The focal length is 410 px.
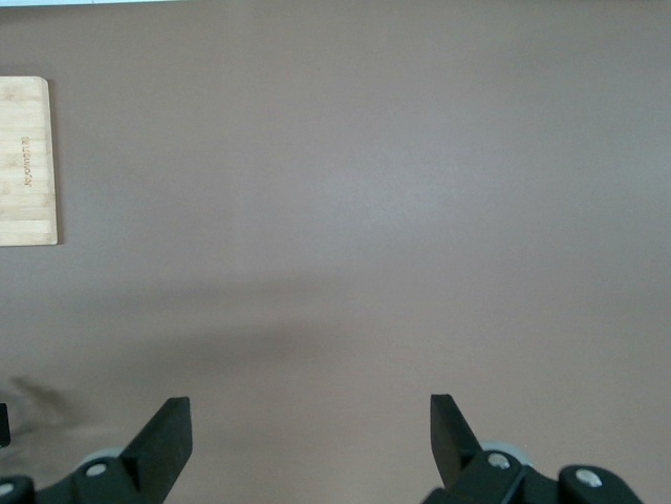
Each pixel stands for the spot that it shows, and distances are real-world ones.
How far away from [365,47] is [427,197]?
0.239m

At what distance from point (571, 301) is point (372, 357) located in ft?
1.049

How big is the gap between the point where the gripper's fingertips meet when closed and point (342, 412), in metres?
0.497

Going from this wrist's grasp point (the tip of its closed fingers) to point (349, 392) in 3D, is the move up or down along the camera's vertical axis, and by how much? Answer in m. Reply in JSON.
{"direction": "down", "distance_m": 0.153}

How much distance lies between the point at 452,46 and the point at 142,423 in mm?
737

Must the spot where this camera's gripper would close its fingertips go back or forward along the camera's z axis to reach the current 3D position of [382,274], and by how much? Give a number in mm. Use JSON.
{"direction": "forward", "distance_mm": 450}

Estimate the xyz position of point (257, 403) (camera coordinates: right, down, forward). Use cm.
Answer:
(-12.4, 23.0, 62.1)

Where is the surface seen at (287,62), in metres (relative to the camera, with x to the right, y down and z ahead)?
(-0.074, -0.281, 0.593)

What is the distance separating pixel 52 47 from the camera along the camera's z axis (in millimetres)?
584

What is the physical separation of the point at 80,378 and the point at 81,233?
0.723 ft

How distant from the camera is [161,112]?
0.593 metres

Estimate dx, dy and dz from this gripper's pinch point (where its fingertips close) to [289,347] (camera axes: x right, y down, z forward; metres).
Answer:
(-0.063, 0.082, 0.453)

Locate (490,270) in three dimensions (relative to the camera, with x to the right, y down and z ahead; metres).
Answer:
(0.232, 0.025, 0.617)

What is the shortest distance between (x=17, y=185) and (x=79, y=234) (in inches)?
4.13

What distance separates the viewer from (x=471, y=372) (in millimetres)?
626

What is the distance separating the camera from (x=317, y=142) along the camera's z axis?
0.601 metres

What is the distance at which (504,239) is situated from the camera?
61.5 cm

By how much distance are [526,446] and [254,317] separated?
473mm

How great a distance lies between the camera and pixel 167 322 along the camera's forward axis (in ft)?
2.003

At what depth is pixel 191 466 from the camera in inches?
24.58

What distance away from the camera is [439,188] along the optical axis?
0.609m

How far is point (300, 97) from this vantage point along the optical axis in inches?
23.49
